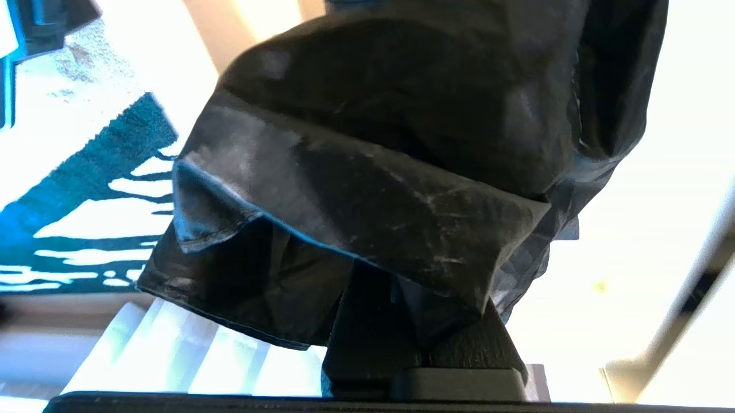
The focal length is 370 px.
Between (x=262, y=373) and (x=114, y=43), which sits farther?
(x=262, y=373)

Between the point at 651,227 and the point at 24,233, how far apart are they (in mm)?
1255

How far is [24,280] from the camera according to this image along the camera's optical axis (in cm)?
108.2

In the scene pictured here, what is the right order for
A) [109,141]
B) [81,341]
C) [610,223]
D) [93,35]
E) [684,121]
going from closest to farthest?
[684,121]
[610,223]
[93,35]
[109,141]
[81,341]

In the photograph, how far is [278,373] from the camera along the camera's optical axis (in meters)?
0.839

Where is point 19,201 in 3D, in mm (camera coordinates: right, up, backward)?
(-798, 15, -836)

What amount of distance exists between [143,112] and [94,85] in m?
0.082

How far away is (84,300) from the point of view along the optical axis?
1.118 meters

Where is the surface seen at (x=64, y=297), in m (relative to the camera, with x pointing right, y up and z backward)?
(-0.936, -0.276, -1.125)

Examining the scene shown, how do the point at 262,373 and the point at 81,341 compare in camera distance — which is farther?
the point at 81,341

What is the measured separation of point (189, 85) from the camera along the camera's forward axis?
0.580 m

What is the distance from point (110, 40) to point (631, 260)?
0.710 metres

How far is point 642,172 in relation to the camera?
239 millimetres

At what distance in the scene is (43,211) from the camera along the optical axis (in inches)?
33.45

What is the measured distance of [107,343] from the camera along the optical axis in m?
0.936

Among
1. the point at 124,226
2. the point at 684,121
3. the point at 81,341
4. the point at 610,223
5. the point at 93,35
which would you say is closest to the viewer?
the point at 684,121

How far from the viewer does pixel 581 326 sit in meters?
0.308

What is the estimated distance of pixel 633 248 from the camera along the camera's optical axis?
27.6cm

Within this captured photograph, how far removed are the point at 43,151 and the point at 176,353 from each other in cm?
55.2

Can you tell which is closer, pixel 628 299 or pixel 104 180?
pixel 628 299

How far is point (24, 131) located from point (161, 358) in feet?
1.937

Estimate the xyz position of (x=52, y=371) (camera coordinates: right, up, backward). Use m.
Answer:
(-0.986, -0.511, -1.141)

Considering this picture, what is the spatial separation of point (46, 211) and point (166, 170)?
395mm
